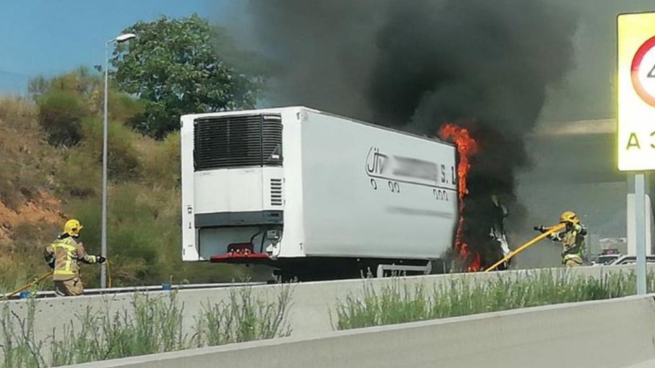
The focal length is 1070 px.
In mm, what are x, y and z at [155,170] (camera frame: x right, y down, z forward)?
(-6662, -518, 41722)

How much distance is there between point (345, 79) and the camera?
103 feet

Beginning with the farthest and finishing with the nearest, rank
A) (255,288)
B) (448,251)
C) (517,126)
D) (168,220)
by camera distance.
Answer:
(168,220), (517,126), (448,251), (255,288)

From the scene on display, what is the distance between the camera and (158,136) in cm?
5237

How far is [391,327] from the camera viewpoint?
6.37 metres

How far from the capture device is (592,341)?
27.9 ft

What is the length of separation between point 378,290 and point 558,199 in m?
20.6

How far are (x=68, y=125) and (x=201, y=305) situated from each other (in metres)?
31.9

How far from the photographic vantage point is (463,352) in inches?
270

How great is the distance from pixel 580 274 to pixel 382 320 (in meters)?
4.39

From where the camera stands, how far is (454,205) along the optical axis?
2485 centimetres

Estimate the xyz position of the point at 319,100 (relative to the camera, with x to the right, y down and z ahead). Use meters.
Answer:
(-0.25, -2.43, 31.28)

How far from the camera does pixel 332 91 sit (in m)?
31.2

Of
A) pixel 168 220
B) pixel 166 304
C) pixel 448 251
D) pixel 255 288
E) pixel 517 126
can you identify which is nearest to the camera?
pixel 166 304

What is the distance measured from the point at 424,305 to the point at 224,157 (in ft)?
35.5

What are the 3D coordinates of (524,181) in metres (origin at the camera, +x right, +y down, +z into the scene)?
(5.33, -0.06, 28.85)

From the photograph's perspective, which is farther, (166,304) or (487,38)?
(487,38)

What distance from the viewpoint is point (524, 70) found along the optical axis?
31.0 m

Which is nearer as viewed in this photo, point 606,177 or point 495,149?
point 495,149

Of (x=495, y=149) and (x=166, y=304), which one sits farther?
(x=495, y=149)

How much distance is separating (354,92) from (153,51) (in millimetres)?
29722

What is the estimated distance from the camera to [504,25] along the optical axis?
3096 centimetres

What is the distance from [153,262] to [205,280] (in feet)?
8.32
